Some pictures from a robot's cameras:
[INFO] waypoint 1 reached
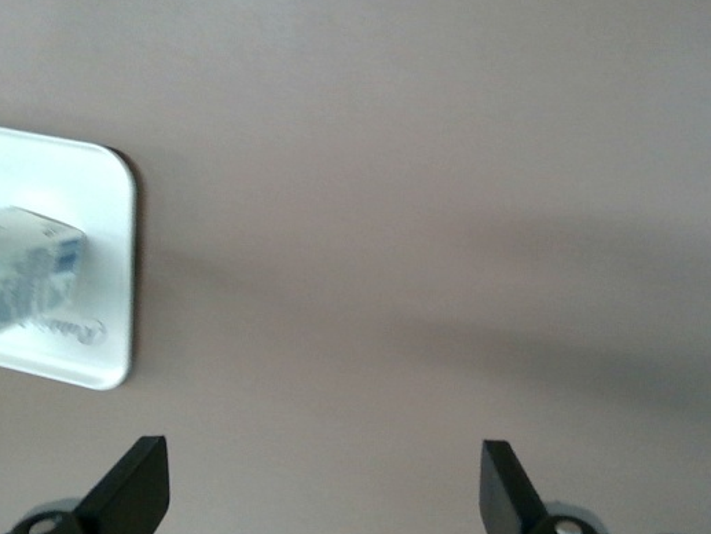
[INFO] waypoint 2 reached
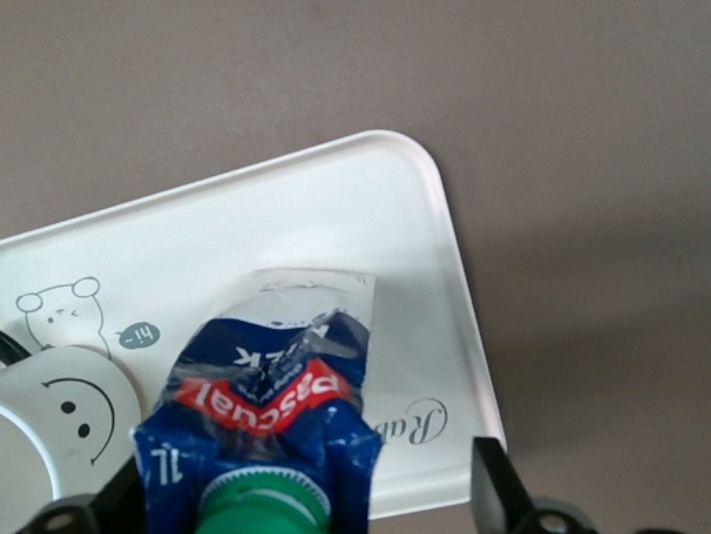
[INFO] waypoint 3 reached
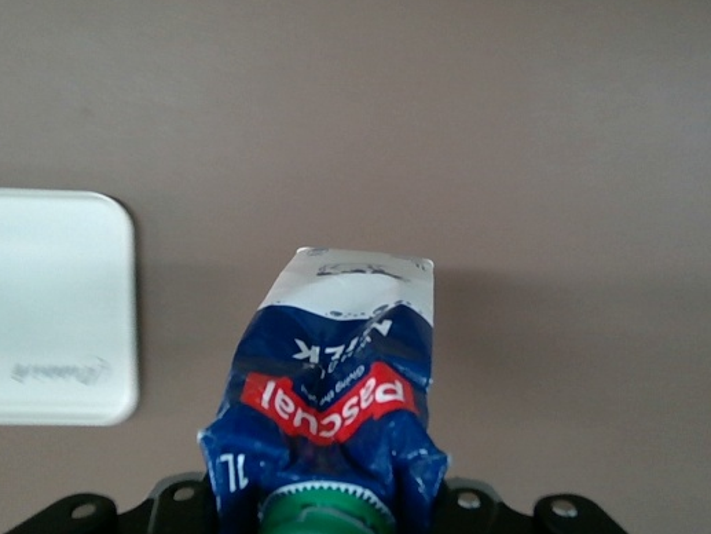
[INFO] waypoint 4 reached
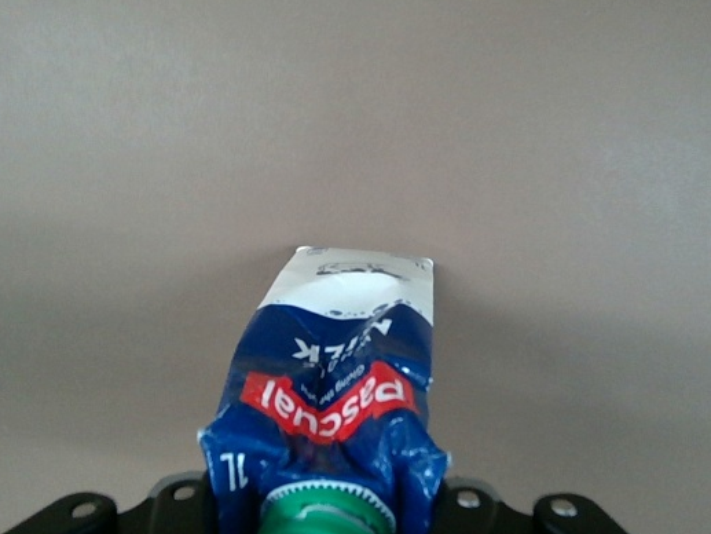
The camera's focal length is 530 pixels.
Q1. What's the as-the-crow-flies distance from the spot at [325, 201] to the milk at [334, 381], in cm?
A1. 18.2 centimeters

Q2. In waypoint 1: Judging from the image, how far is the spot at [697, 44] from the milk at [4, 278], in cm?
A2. Straight line: 50.0 centimeters.

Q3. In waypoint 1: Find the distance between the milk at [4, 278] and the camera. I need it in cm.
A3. Close to 39.1 centimeters.

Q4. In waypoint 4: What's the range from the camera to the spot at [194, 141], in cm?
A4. Somewhere near 29.9 centimeters.

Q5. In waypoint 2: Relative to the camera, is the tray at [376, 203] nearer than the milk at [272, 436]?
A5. No

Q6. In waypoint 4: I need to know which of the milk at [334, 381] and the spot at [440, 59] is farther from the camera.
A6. The spot at [440, 59] is the more distant one.

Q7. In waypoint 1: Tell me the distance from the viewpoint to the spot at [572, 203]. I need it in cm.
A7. It's about 36.9 centimeters away.

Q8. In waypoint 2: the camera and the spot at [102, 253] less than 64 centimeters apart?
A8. Yes

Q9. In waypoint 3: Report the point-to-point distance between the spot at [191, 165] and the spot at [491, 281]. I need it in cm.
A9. Roughly 29.8 centimeters.

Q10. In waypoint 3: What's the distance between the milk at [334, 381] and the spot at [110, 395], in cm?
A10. I'd say 45.5 centimeters.

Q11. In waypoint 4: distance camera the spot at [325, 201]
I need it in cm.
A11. Roughly 30.2 centimeters.

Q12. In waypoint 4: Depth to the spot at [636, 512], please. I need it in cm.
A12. Maybe 32.4 centimeters.

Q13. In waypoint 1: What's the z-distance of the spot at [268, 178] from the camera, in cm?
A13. Roughly 40.9 centimeters from the viewpoint.

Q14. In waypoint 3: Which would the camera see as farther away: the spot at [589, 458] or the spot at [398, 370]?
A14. The spot at [589, 458] is more distant.

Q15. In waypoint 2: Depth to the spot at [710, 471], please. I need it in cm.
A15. About 29.6 centimeters.

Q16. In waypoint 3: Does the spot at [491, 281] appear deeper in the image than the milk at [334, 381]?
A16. Yes

